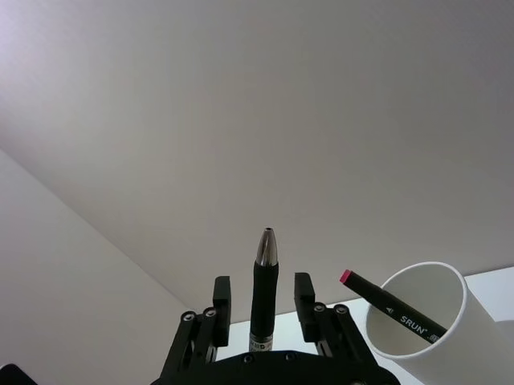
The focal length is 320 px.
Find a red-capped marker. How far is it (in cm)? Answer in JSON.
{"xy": [393, 309], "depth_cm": 27.0}
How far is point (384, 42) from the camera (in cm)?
26.1
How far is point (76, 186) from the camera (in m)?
0.73
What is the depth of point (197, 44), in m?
0.34
